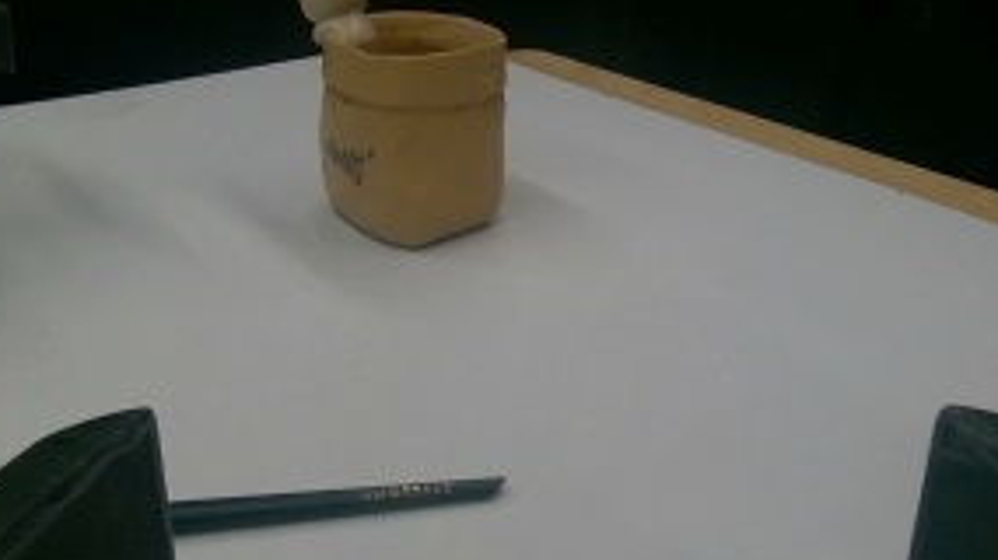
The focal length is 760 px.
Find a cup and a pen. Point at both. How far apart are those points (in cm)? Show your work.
Cup: at (414, 85), depth ~ 28.0 cm
Pen: at (250, 512), depth ~ 19.3 cm
Offset across the image ~ 14.7 cm
Depth offset = 28.0 - 19.3 = 8.7 cm
Total distance = sqrt(offset across the image**2 + depth offset**2) = sqrt(14.7**2 + 8.7**2) = 17.1 cm
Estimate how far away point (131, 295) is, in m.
0.29
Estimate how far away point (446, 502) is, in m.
0.20
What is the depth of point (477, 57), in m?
0.28
